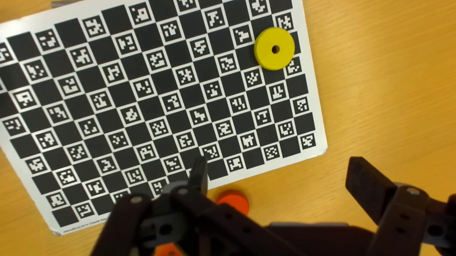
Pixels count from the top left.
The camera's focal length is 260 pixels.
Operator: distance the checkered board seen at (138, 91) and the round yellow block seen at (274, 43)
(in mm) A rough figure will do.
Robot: approx. 130 mm
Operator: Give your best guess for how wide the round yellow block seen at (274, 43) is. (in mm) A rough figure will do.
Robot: approx. 37 mm
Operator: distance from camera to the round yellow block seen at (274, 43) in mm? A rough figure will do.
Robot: approx. 231 mm
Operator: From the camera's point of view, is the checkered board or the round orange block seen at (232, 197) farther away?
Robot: the round orange block
